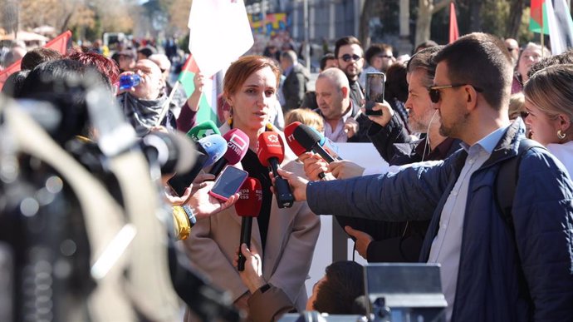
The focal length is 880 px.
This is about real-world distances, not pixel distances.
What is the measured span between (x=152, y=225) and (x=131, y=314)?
0.19 m

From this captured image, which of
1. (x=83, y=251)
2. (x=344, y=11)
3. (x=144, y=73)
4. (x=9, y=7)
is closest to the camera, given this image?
(x=83, y=251)

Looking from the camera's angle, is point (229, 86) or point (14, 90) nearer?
point (14, 90)

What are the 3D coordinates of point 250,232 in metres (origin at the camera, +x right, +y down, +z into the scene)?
(-0.18, 0.35, 4.32)

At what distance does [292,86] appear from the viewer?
516 inches

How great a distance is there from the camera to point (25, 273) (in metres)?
1.65

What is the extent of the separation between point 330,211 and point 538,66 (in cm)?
217

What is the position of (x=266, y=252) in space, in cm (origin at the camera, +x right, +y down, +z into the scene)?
(-10, 47, 451)

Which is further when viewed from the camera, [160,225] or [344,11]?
[344,11]

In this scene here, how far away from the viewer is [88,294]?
5.58 feet

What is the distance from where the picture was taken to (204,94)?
26.7ft

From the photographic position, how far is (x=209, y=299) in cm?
205

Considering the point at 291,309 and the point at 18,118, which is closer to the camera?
the point at 18,118

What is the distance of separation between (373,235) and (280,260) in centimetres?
49

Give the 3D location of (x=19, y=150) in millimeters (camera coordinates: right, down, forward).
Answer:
(-521, -21, 1716)

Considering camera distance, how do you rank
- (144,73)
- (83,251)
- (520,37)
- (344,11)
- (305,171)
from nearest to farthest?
(83,251), (305,171), (144,73), (520,37), (344,11)

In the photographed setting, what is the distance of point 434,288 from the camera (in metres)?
2.31

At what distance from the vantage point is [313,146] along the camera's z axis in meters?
4.22

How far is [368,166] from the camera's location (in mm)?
5879

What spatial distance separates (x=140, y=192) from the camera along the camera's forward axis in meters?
1.83

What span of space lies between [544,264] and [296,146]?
4.93ft

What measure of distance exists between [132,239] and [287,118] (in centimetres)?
537

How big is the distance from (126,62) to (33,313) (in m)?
11.8
